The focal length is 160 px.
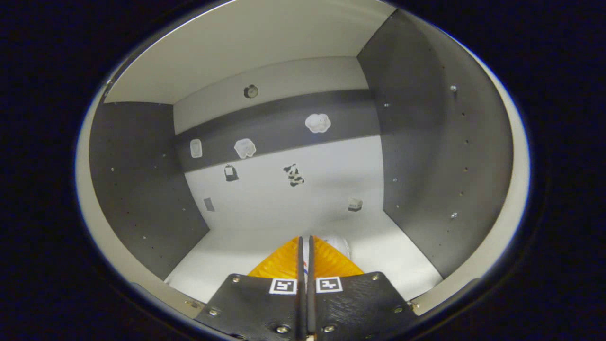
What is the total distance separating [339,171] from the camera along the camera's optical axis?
0.310 m

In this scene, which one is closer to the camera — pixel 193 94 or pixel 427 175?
pixel 427 175

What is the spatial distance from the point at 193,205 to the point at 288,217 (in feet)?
0.874

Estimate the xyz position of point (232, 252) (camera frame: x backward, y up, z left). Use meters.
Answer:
(-0.274, -0.200, 0.162)

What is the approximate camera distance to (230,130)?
28.5 centimetres

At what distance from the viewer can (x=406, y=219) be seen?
22.9 centimetres

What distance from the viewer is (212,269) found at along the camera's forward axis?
0.213 metres

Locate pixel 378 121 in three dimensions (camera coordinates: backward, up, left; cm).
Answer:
(-27.2, 12.5, -15.4)

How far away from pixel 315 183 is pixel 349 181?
0.073 metres

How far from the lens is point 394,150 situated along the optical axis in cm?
24.3

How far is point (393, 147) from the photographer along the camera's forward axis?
0.243 metres

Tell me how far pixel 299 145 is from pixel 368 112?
0.163 m

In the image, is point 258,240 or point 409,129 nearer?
point 409,129

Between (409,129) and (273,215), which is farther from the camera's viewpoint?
(273,215)

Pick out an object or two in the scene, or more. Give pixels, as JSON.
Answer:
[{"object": "white shoe", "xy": [342, 245]}]

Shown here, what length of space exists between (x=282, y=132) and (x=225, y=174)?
0.553 ft

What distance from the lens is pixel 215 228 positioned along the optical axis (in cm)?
36.5

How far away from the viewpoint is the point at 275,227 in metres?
0.355
